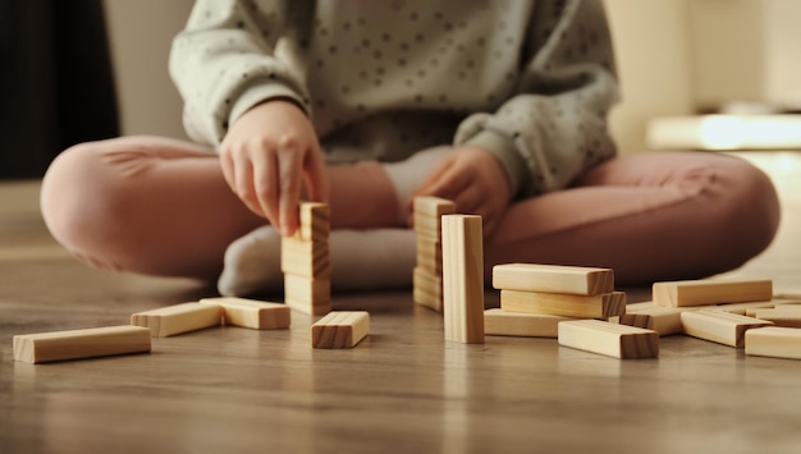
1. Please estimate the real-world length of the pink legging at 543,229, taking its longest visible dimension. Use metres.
0.56 metres.
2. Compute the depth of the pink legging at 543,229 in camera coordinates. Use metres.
1.29 metres.
